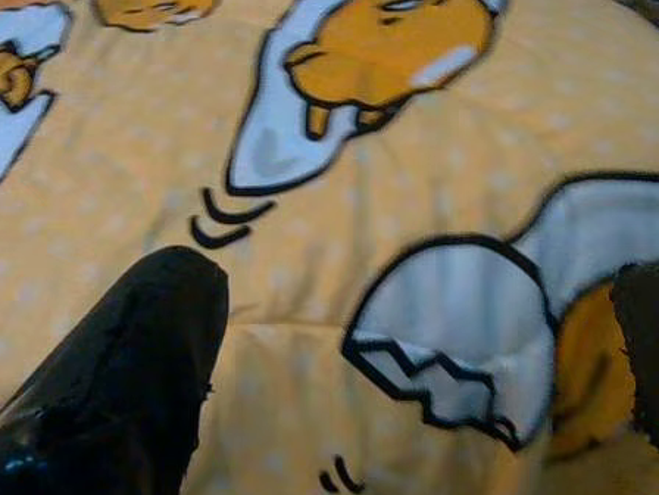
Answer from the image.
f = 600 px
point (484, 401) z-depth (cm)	29.8
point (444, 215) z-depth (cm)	29.8
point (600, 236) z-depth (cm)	29.8
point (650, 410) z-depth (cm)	9.0
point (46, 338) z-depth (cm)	28.2
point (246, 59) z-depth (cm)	39.0
